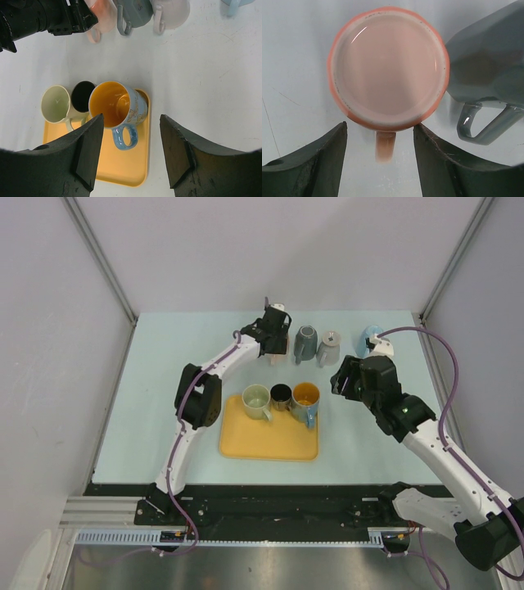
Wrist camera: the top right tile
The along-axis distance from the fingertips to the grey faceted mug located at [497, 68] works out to 0.5 inches.
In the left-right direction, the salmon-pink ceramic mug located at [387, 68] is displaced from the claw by 0.2 inches right.
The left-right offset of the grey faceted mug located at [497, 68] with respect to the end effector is 3.0 inches right.
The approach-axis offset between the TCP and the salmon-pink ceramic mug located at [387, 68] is 0.3 inches.
